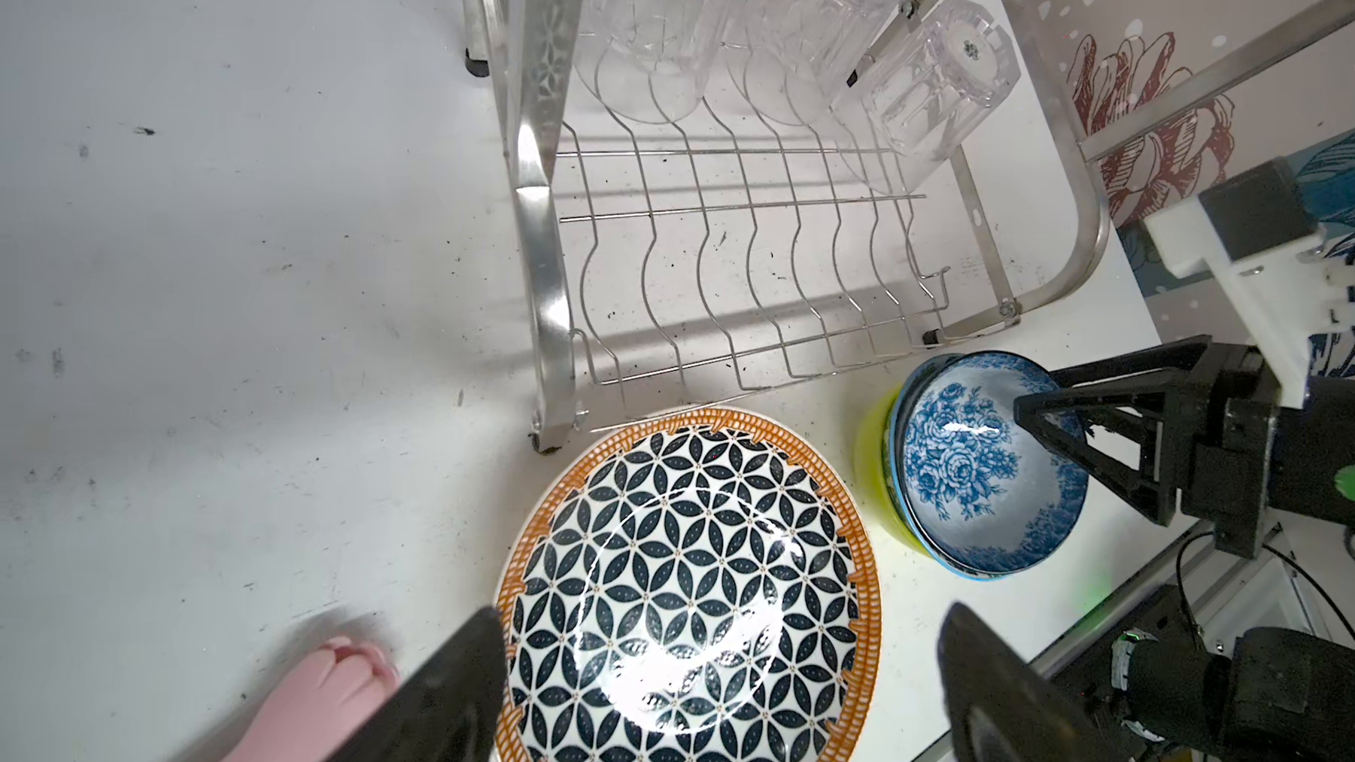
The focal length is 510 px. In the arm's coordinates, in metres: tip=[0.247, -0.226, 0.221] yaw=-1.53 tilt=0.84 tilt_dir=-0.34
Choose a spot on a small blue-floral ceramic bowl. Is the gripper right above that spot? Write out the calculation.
Small blue-floral ceramic bowl: pixel (985, 496)
Where the gripper would land: (571, 551)
Offset right in the image ≈ 0.254 m
Offset up in the image ≈ 0.025 m
Image right, in the arm's axes = (cos(yaw), sin(yaw)) = (cos(-1.53), sin(-1.53)) = (0.041, -0.999)
Image up, in the arm's axes = (-sin(yaw), cos(yaw)) = (0.999, 0.041)
Move = offset right × image right + offset up × image up = 0.254 × (0.041, -0.999) + 0.025 × (0.999, 0.041) = (0.035, -0.253) m
Target = tip + move = (0.247, -0.226) + (0.035, -0.253) = (0.282, -0.479) m
Length of the move = √(0.035² + (-0.253)²) = 0.255 m
Lined up (within 0.02 m)? 0.255 ≥ 0.02, so no
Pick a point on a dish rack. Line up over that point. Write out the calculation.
Dish rack: pixel (724, 274)
Where the gripper would land: (571, 551)
Offset right in the image ≈ 0.094 m
Offset up in the image ≈ 0.165 m
Image right, in the arm's axes = (cos(yaw), sin(yaw)) = (cos(-1.53), sin(-1.53)) = (0.041, -0.999)
Image up, in the arm's axes = (-sin(yaw), cos(yaw)) = (0.999, 0.041)
Move = offset right × image right + offset up × image up = 0.094 × (0.041, -0.999) + 0.165 × (0.999, 0.041) = (0.169, -0.087) m
Target = tip + move = (0.247, -0.226) + (0.169, -0.087) = (0.416, -0.313) m
Length of the move = √(0.169² + (-0.087)²) = 0.190 m
Lined up to begin with (within 0.02 m)? 0.190 ≥ 0.02, so no
